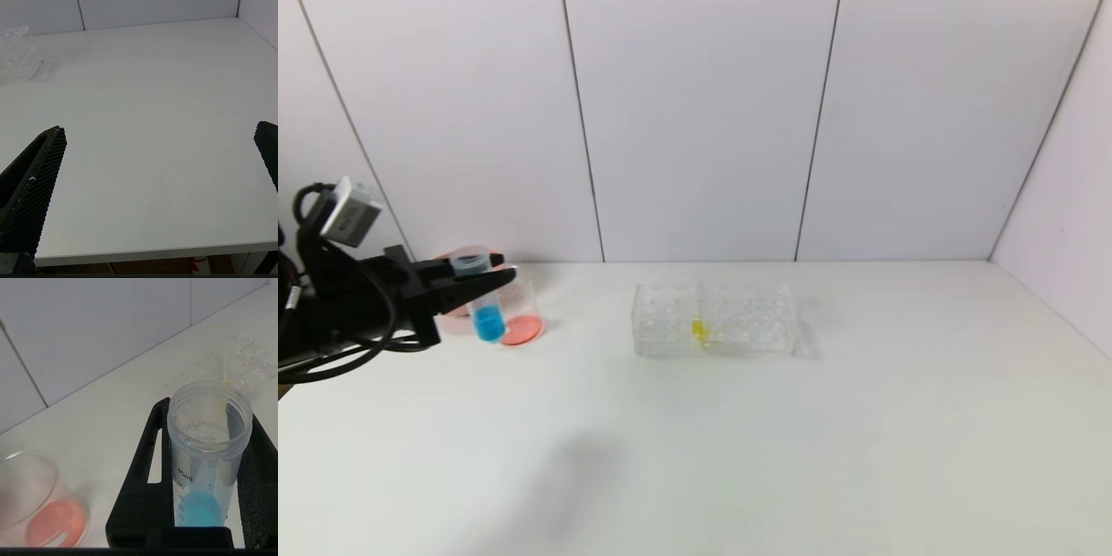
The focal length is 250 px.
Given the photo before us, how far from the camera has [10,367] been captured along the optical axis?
408 mm

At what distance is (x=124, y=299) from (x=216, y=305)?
1.051ft

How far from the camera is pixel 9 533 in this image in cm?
33.3

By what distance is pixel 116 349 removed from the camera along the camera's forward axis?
519 millimetres

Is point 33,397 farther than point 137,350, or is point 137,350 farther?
point 137,350

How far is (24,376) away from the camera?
1.408ft

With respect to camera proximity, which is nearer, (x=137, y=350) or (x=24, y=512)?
(x=24, y=512)

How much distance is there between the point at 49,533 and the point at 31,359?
261 millimetres

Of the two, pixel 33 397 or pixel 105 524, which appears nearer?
pixel 105 524

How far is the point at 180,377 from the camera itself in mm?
491

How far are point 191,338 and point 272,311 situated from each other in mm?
269

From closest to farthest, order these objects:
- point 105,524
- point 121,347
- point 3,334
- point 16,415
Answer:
point 105,524 < point 3,334 < point 16,415 < point 121,347

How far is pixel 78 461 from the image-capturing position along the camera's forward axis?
0.39 metres

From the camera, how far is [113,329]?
492mm

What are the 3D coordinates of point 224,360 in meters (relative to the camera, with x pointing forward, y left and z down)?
(0.511, -0.182, -0.122)

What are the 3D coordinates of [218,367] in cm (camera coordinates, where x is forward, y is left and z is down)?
(49.7, -16.4, -10.3)

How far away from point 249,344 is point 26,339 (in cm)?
44.4

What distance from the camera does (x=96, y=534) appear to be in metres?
0.31

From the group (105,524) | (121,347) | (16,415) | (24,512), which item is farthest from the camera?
(121,347)

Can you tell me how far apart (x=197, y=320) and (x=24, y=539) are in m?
0.59

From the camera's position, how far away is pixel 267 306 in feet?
2.17

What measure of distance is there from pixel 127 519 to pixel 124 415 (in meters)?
0.38

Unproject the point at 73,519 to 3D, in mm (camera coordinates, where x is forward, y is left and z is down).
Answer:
(329, 80, 129)
